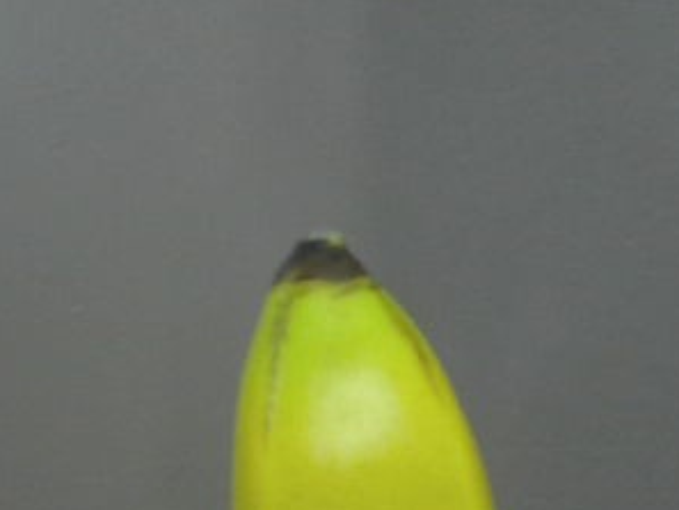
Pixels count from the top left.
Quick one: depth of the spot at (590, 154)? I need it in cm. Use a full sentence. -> From where the picture was taken, the spot at (590, 154) is about 33.8 cm away.
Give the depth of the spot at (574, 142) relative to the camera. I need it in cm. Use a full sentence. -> The spot at (574, 142) appears at a camera distance of 34.0 cm.
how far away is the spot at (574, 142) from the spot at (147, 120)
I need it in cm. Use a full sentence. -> The distance of the spot at (147, 120) from the spot at (574, 142) is about 15.8 cm.
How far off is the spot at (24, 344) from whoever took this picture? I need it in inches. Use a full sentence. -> The camera sees the spot at (24, 344) at a depth of 15.9 in.
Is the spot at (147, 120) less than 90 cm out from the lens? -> Yes
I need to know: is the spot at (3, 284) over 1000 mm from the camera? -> No
